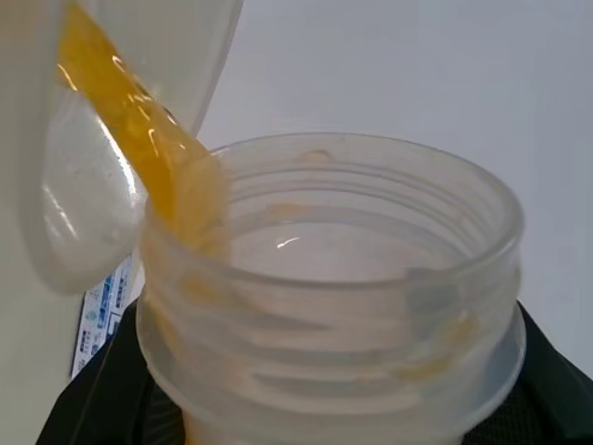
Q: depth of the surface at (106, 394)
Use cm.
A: approx. 6.1cm
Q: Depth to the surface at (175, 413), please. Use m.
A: approx. 0.068m
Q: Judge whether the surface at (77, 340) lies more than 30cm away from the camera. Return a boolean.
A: true
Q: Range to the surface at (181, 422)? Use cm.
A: approx. 7.0cm
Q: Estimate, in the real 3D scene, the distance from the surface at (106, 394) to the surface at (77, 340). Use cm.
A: approx. 49.0cm
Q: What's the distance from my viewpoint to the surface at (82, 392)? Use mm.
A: approx. 62mm
